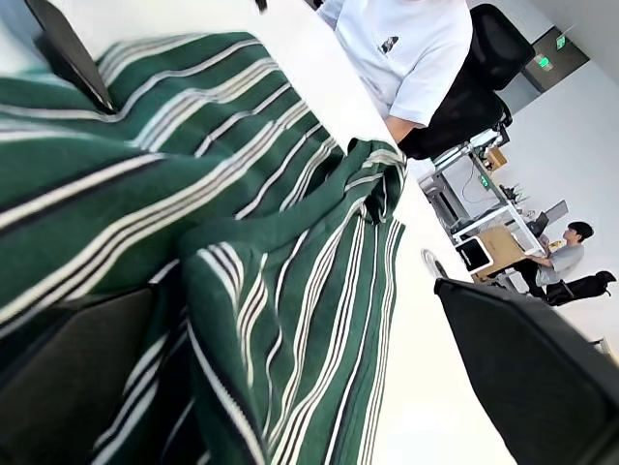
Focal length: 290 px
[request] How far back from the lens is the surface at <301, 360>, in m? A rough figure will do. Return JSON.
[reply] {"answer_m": 0.13}
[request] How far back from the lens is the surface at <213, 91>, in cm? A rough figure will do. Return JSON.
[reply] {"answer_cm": 18}
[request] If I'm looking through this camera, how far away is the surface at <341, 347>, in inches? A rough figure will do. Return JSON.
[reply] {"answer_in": 6}
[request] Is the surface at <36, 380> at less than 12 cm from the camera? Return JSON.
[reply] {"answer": true}
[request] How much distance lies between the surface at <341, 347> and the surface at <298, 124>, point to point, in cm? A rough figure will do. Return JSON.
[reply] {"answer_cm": 18}
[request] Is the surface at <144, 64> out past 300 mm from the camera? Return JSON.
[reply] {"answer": false}
